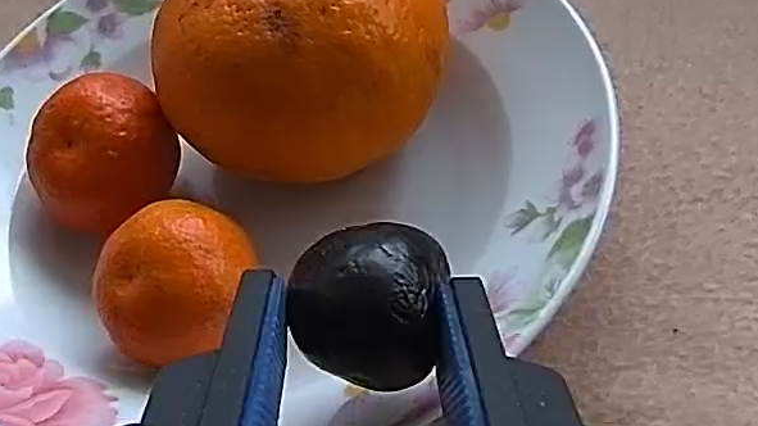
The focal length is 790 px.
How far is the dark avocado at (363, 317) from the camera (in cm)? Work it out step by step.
Real span ≈ 2.6 cm
Endpoints: (356, 385), (375, 222)
Span in the image = √((375 - 356)² + (385 - 222)²) = 164 px
Distance from the camera = focal length · real span / span in the image = 790 · 2.6 / 164 = 12.5 cm
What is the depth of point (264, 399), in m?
0.092
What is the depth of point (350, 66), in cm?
16.8
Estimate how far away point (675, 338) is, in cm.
15.8
